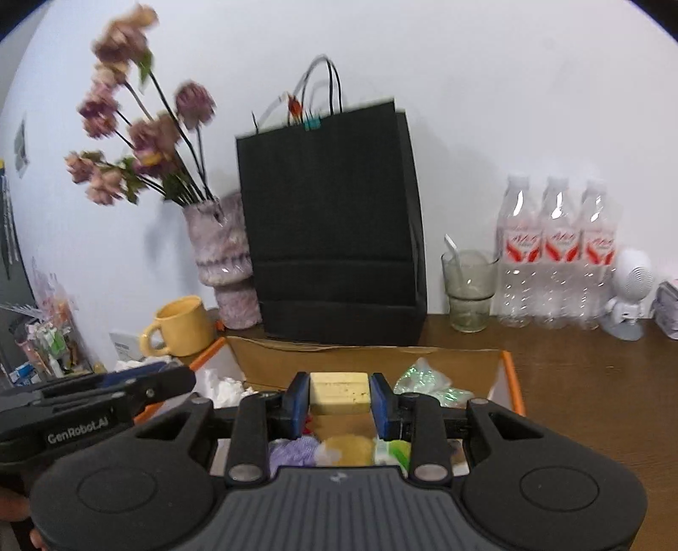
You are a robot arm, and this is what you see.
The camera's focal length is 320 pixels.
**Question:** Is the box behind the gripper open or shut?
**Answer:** The box is open, with things visible inside it.

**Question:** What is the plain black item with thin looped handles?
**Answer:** A paper gift bag

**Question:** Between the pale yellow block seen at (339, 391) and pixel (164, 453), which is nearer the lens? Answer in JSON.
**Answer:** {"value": "pixel (164, 453)"}

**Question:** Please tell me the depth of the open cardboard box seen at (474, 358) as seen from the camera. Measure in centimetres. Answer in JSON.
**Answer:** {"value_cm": 28.7}

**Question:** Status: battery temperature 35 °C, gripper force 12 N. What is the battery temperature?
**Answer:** 35 °C

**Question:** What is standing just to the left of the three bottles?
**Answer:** A drinking glass

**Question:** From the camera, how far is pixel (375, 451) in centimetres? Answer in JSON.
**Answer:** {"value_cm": 21.7}

